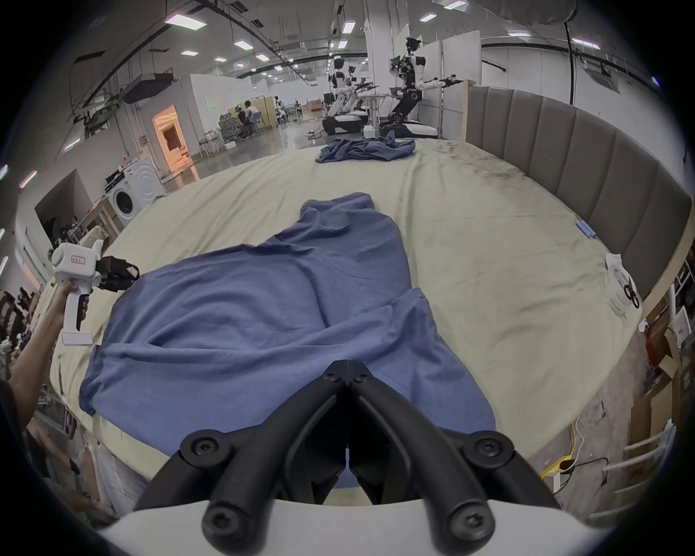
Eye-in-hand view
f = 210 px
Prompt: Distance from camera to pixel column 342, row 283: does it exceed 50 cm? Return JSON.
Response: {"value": false}

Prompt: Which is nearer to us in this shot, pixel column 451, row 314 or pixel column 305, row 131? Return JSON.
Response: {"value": "pixel column 451, row 314"}

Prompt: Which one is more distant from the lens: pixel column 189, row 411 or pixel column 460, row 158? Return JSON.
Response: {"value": "pixel column 460, row 158"}

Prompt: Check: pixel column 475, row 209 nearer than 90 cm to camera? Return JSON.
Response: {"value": true}

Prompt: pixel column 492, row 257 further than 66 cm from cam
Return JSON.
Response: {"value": false}

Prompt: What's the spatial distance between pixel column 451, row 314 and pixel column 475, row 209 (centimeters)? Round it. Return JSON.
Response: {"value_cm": 28}

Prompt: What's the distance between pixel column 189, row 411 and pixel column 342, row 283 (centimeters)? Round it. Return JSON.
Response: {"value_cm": 24}

